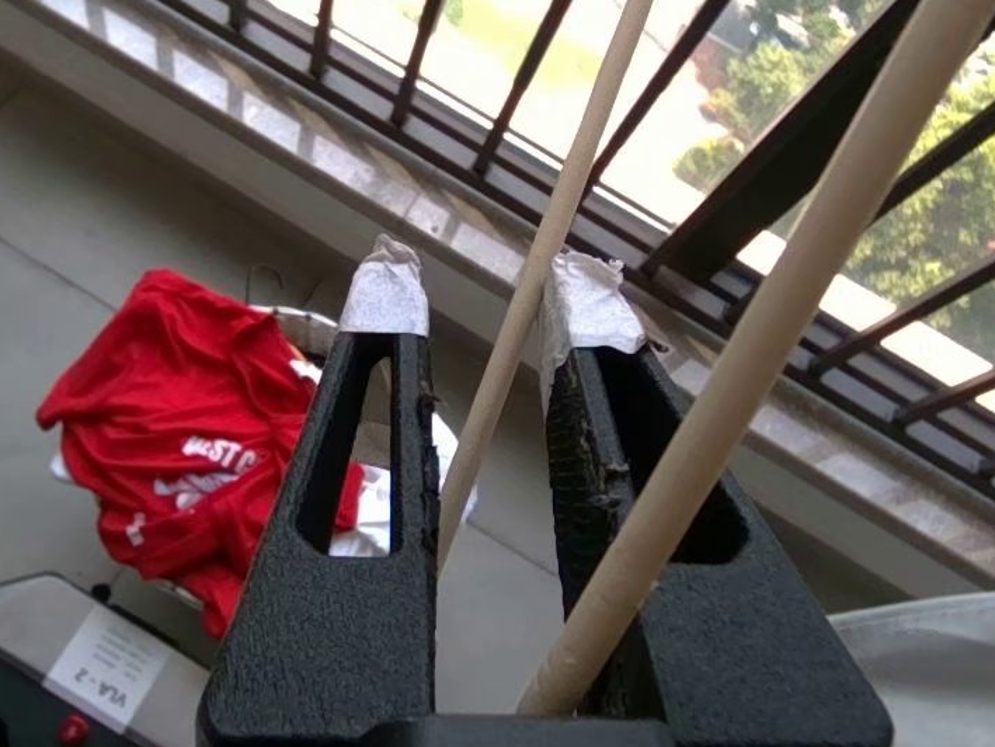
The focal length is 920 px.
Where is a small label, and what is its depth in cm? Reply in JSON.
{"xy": [112, 657], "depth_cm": 100.7}
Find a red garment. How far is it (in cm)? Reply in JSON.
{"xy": [174, 405], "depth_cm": 100.2}
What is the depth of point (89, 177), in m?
1.495
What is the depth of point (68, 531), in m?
1.295
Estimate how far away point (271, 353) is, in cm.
107.0
